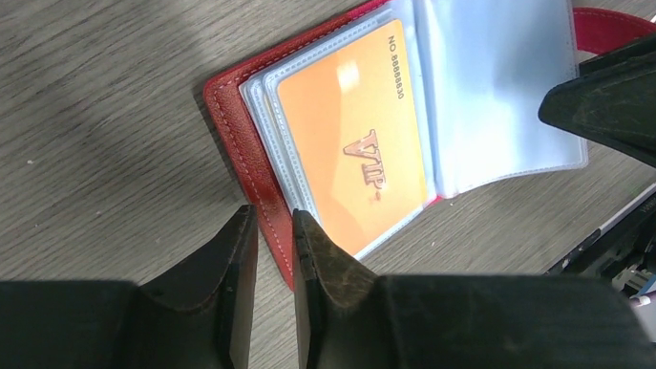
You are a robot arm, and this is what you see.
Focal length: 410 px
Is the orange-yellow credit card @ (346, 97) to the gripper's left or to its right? Right
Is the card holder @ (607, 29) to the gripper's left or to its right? Right
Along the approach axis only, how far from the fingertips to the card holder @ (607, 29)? About 7.5 centimetres
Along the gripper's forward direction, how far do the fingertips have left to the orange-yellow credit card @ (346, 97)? About 2.9 centimetres
